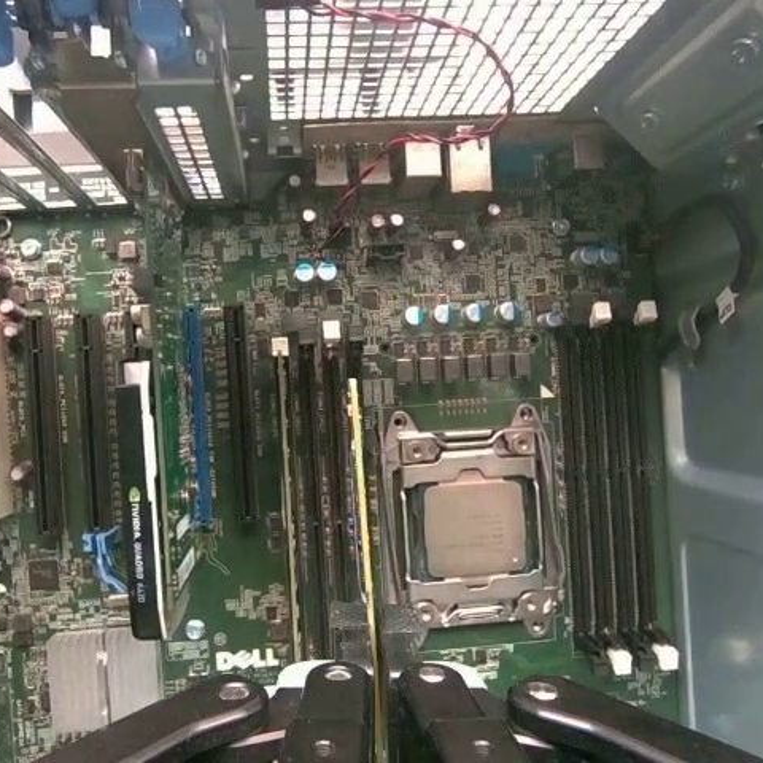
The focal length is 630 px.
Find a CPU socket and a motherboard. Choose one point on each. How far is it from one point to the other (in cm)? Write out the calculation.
CPU socket: at (471, 544), depth ~ 26.8 cm
Motherboard: at (220, 436), depth ~ 26.8 cm
Gap in the image plane ~ 11.6 cm
Depth gap = 26.8 - 26.8 = 0.0 cm
Distance = sqrt(gap in the image plane**2 + depth gap**2) = sqrt(11.6**2 + 0.0**2) = 11.6 cm
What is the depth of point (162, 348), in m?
0.203
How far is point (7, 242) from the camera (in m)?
0.263
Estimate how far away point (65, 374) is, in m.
0.263
